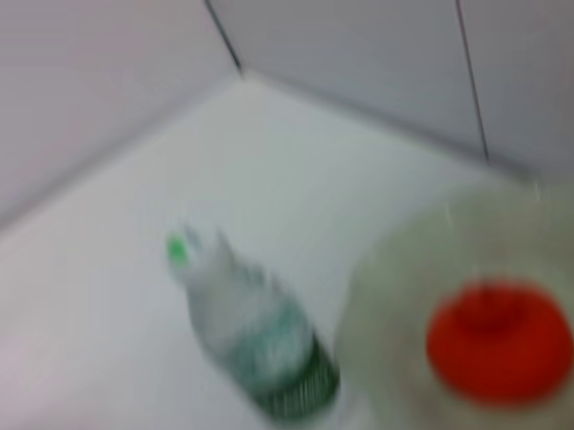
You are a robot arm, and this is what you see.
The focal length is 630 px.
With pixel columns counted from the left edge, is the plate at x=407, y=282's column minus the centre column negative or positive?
Positive.
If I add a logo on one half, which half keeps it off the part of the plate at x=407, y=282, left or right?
Left.
